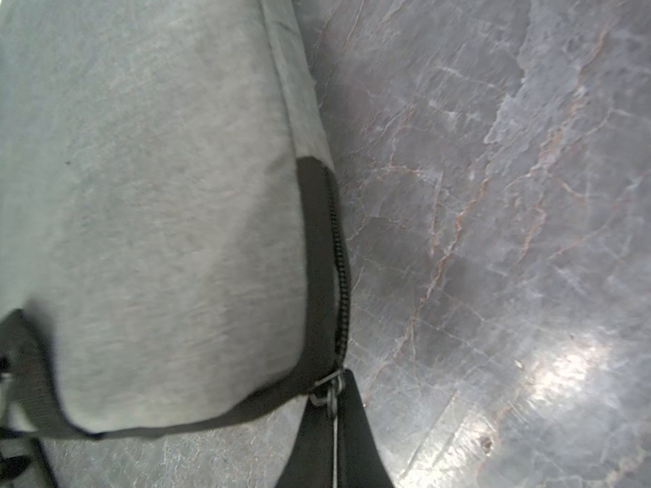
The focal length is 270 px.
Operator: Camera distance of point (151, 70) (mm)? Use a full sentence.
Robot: Seen from the camera, point (151, 70) lies at a depth of 121 mm.
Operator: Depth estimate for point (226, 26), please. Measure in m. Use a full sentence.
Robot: Point (226, 26) sits 0.114 m from the camera.
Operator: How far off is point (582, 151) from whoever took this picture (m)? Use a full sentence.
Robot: Point (582, 151) has a depth from the camera of 0.102 m.
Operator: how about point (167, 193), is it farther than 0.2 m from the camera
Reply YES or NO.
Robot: NO
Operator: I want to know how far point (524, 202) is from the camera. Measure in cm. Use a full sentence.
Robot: Seen from the camera, point (524, 202) lies at a depth of 11.1 cm.
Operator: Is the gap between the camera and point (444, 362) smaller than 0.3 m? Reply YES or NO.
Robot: YES
